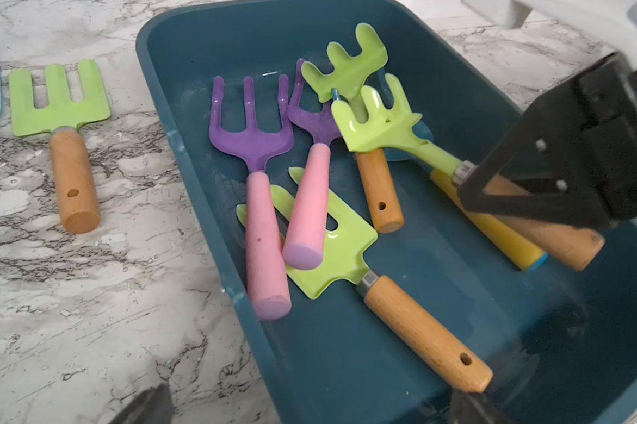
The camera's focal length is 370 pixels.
From the camera, how far is the purple three-pronged plastic hand rake near (254, 144)?
A. 29.8 centimeters
B. 19.7 centimeters
A
Where's the purple three-pronged plastic hand rake near (254, 144) relative to the claw, left or right?
A. left
B. right
A
